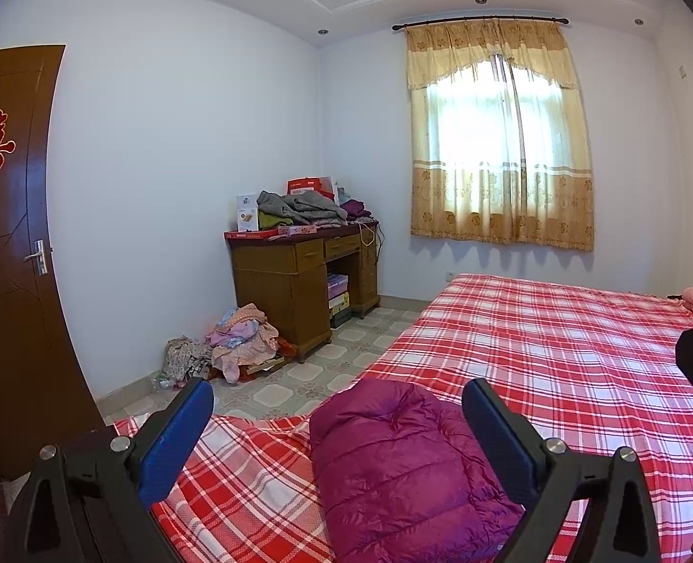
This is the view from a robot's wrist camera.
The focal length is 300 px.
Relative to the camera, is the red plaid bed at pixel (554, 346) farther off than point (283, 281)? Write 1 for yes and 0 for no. 0
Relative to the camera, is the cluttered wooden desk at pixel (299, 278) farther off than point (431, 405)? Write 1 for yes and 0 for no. 1
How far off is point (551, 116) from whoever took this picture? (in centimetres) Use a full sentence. In camera coordinates, point (551, 116) has a depth of 163.9cm.
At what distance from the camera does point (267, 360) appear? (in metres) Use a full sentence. Measured from the camera, point (267, 360) is 1.680m away.
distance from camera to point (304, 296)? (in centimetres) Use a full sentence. Looking through the camera, point (304, 296) is about 181.3cm away.
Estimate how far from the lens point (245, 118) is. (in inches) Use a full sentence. The estimated depth of point (245, 118) from the camera is 75.3in.
